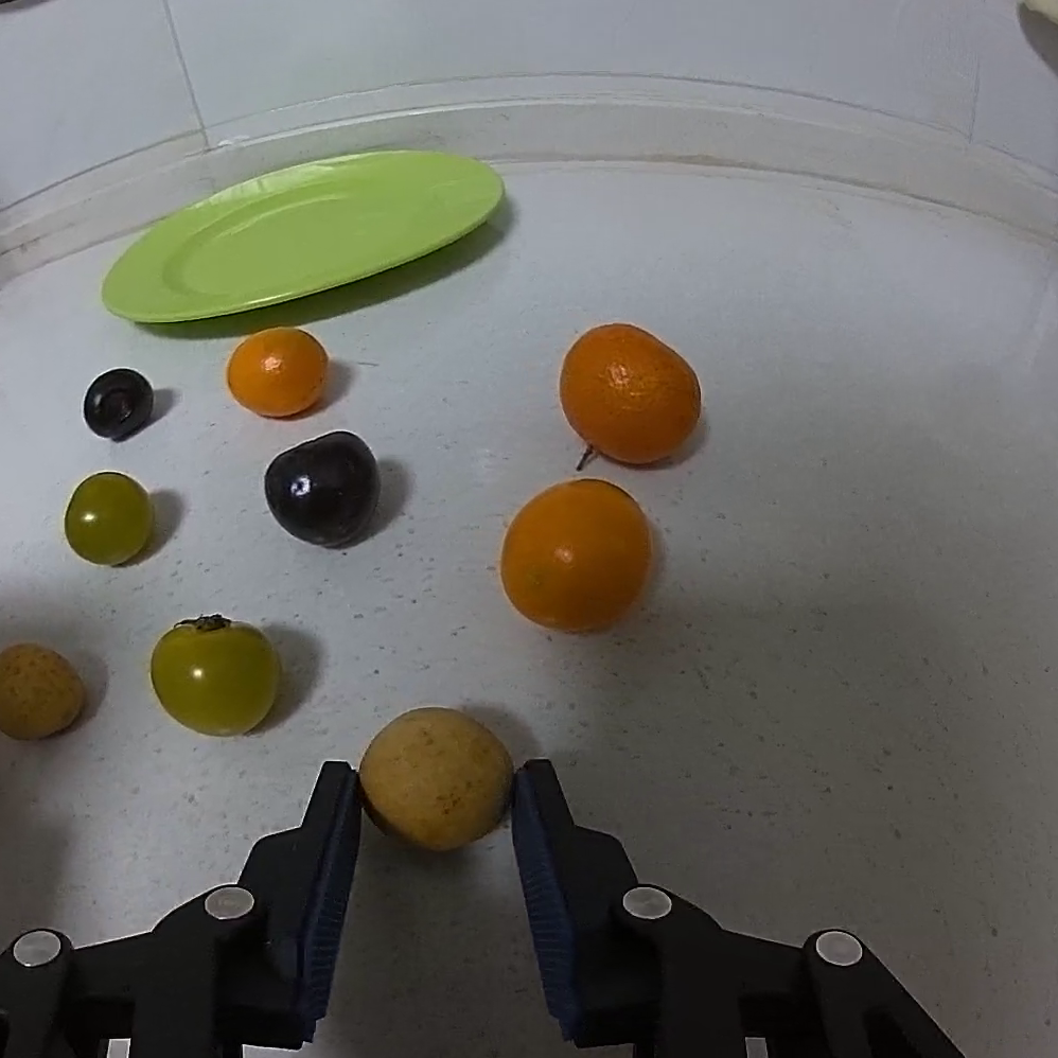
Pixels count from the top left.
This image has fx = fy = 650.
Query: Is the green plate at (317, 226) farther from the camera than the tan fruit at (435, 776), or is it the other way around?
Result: The green plate, I'd say.
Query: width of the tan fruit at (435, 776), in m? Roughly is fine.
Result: Probably around 0.03 metres.
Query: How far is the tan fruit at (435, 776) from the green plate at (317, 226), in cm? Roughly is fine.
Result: Estimated: 32 centimetres.
